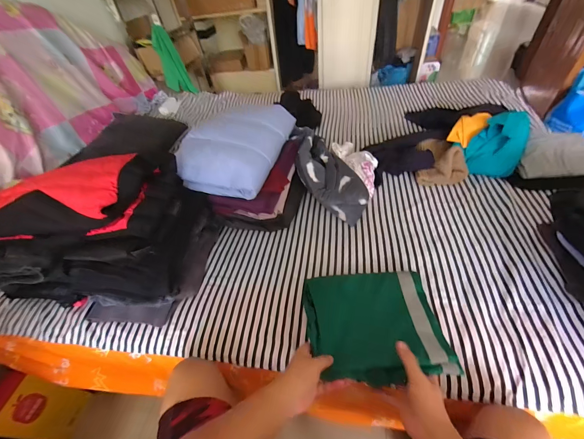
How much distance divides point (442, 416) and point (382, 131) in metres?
1.067

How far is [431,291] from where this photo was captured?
0.639 meters

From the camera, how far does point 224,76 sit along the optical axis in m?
2.101

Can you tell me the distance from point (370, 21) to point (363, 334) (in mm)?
1940

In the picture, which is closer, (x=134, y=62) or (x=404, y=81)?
(x=134, y=62)

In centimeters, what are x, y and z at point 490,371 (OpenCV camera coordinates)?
(39.2, 30.0, 51.4)

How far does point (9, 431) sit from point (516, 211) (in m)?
1.562

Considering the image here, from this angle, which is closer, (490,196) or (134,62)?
(490,196)

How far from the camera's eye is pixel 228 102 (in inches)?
62.28

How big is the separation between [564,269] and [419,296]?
378 millimetres

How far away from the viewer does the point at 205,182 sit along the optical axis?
735 mm

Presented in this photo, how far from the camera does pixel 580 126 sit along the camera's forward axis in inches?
56.38

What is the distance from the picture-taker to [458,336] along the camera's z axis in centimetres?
55.9

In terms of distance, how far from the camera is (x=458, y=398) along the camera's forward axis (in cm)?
50.7

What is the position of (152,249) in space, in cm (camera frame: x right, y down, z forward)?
(-32.0, 6.9, 59.7)

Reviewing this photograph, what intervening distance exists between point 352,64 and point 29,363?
2242 millimetres

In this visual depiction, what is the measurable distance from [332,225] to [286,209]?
0.568 ft

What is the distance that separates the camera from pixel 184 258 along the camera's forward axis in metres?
0.699

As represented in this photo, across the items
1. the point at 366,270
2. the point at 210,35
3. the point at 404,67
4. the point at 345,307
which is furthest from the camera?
the point at 210,35

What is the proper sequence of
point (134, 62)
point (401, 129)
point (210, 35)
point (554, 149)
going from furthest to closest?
point (210, 35)
point (134, 62)
point (401, 129)
point (554, 149)

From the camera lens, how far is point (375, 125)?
1.231m

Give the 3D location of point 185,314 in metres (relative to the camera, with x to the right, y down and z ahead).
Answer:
(-0.269, 0.240, 0.659)

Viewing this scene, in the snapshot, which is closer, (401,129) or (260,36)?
(401,129)
